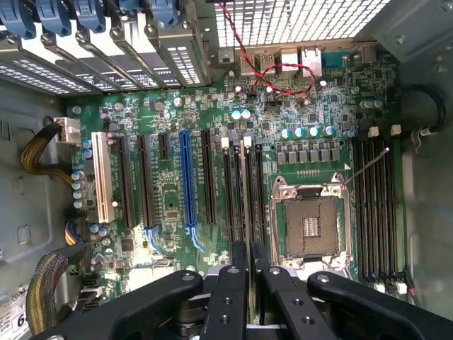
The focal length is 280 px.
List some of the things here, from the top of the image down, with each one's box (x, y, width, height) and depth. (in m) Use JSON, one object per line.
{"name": "green computer motherboard", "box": [67, 52, 337, 248], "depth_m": 0.271}
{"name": "black cable", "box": [399, 84, 48, 49], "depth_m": 0.218}
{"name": "black yellow cable bundle", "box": [21, 123, 51, 63], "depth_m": 0.207}
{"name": "multicolored cable bundle", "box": [65, 221, 16, 25], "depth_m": 0.241}
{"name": "black yellow cable bundle", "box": [25, 242, 60, 93], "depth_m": 0.198}

